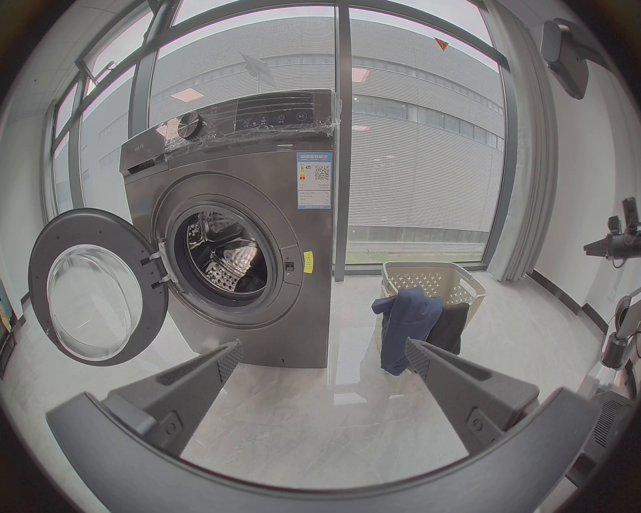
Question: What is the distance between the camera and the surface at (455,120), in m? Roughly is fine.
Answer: 0.83 metres

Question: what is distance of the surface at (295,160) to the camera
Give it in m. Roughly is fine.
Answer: 0.30 metres

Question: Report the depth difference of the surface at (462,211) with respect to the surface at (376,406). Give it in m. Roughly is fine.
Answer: 0.67 metres

